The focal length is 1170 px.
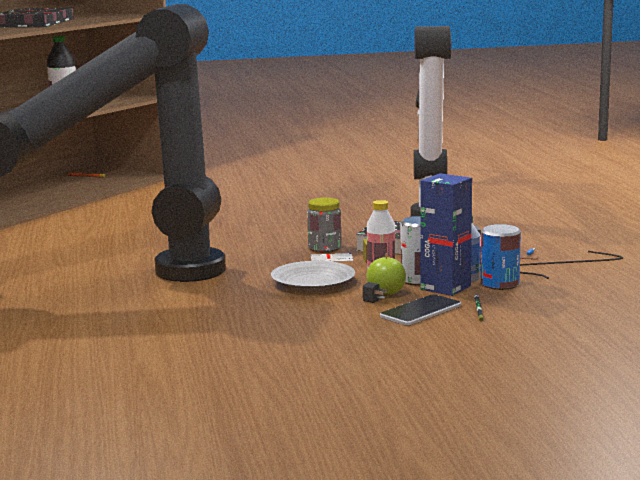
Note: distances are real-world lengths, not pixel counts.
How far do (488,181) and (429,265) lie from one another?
3.069 ft

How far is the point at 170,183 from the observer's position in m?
2.29

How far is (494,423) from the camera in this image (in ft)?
5.40

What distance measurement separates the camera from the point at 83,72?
2172 mm

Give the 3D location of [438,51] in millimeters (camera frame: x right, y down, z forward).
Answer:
(253, -402, 2502)

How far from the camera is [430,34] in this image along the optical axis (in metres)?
2.50

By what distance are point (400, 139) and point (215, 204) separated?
1.43m

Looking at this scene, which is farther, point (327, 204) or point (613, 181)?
point (613, 181)

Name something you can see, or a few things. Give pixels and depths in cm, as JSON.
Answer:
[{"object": "jar", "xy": [324, 225], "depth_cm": 245.8}, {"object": "card", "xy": [332, 257], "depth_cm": 244.1}]

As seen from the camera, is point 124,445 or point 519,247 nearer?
point 124,445

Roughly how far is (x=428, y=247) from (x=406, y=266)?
7.6 cm

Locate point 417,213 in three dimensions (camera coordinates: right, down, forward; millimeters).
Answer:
(223, -61, 2679)

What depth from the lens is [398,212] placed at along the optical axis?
2.79 metres

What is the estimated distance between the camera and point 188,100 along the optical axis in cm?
224.4

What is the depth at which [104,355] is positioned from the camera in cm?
193.3

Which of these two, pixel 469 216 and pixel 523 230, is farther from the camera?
pixel 523 230

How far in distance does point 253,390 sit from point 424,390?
258 millimetres

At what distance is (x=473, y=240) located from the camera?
2.24 meters
